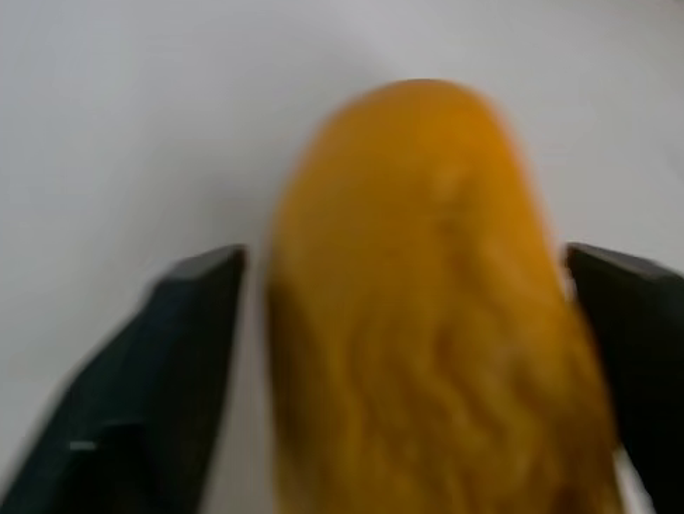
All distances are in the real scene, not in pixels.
Pixel (426, 160) and pixel (549, 377) are 3.4 cm apart.
Pixel (329, 473) has a depth from the camera of 7.3 cm.
In camera coordinates, pixel (568, 392) has a depth of 7.1 cm.
